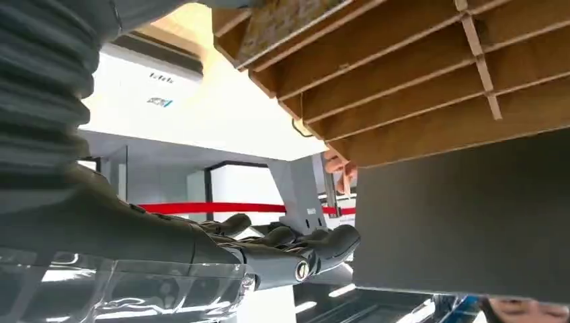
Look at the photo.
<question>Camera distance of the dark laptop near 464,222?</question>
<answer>22.7 cm</answer>
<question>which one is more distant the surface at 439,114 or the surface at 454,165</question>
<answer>the surface at 454,165</answer>
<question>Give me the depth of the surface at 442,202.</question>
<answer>24.0 cm</answer>
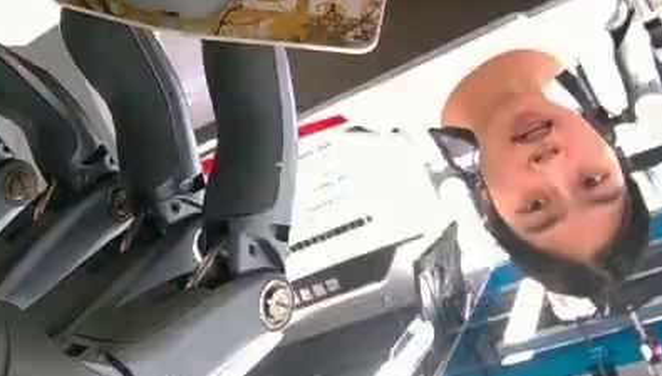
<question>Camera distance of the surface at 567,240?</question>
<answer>80.6 cm</answer>
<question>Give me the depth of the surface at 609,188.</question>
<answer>79.9 cm</answer>
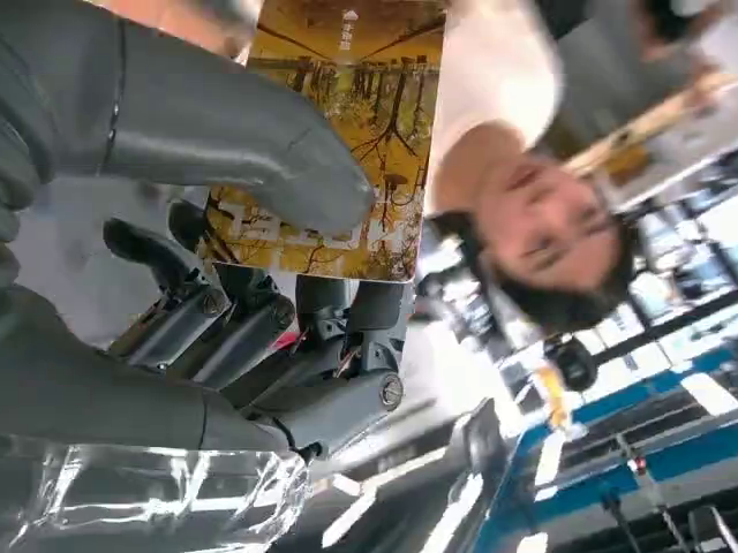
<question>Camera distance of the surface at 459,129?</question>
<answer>70.1 cm</answer>
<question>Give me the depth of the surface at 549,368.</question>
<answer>175.8 cm</answer>
